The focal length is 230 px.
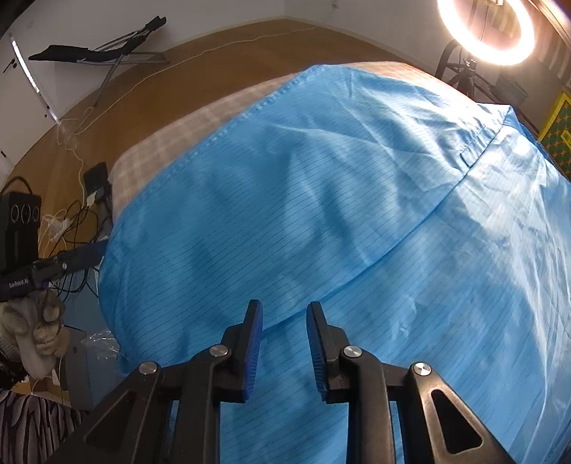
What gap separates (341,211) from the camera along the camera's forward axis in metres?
0.166

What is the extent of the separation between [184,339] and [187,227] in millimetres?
85

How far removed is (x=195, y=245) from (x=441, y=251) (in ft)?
0.591

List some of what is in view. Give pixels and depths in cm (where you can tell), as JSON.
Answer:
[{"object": "garment", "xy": [317, 209], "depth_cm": 16.9}, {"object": "folding chair", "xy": [100, 53]}]

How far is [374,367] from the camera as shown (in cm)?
6.3

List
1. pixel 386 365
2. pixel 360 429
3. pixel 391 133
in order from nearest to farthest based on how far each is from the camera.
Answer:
pixel 360 429 → pixel 386 365 → pixel 391 133

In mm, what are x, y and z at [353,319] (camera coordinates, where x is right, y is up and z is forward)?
(40, -51, 127)

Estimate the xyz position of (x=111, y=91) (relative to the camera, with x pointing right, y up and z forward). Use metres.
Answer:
(-1.274, 1.076, 1.152)

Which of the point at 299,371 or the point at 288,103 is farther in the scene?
the point at 288,103

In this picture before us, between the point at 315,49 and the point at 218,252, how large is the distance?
142.9cm

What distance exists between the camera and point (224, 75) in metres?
0.940

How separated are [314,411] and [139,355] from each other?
11.3 cm

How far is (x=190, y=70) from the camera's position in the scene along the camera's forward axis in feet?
3.431

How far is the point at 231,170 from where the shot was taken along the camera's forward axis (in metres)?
0.197

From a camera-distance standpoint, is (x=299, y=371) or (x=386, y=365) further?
(x=299, y=371)

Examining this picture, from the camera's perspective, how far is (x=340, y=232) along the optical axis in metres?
0.157

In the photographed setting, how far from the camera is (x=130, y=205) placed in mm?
186

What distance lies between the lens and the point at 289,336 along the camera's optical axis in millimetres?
126
